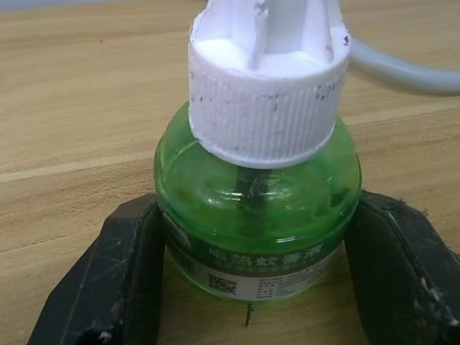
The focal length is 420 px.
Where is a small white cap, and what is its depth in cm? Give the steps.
Position in the image: (269, 45)
Opposite edges: (189, 41), (350, 41)
Apparent span = 350 - 189 = 161 px
Real span ≈ 2.3 cm
Distance = focal length * real span / apparent span = 420 * 2.3 / 161 = 6.0 cm
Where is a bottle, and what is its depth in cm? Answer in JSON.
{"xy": [257, 169], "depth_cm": 7.0}
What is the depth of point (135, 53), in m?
0.16
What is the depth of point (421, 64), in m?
0.16
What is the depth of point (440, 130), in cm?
13.4
